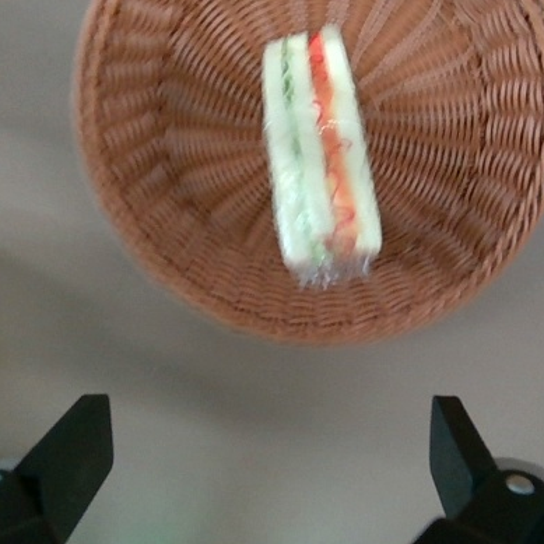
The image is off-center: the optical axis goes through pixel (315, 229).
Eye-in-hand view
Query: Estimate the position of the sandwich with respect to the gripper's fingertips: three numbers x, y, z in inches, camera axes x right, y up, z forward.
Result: 0.6, 3.7, 4.8
